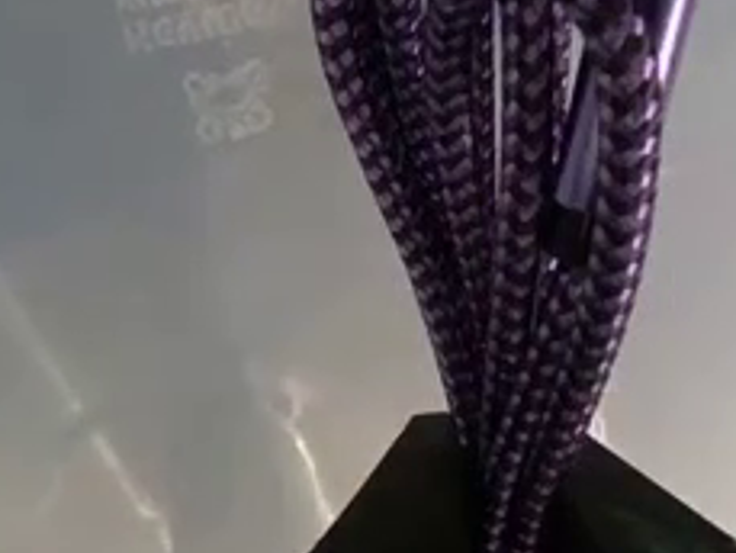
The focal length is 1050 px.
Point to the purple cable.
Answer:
(512, 143)

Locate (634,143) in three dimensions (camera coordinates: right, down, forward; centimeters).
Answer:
(2.1, -1.0, 8.2)

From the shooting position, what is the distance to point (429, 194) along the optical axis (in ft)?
0.302

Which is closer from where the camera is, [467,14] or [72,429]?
[467,14]

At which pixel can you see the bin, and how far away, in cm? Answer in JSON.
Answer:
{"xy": [33, 207], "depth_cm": 15.0}

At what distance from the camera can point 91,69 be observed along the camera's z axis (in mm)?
147

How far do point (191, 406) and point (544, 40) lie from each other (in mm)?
104

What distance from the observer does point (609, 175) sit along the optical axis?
83 millimetres

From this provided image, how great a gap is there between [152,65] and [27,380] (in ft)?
0.164

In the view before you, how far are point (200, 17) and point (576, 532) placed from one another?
0.101 meters

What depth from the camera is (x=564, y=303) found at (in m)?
0.087

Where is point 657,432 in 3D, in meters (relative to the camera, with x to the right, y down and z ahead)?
(0.060, 0.032, 0.214)

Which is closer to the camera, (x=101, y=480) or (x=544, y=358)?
(x=544, y=358)

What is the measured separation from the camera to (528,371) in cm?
8.9

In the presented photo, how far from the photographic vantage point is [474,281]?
9.1cm

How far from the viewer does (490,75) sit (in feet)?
0.289

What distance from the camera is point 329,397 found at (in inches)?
7.04

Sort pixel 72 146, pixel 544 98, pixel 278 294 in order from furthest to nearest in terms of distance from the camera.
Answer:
pixel 278 294 → pixel 72 146 → pixel 544 98
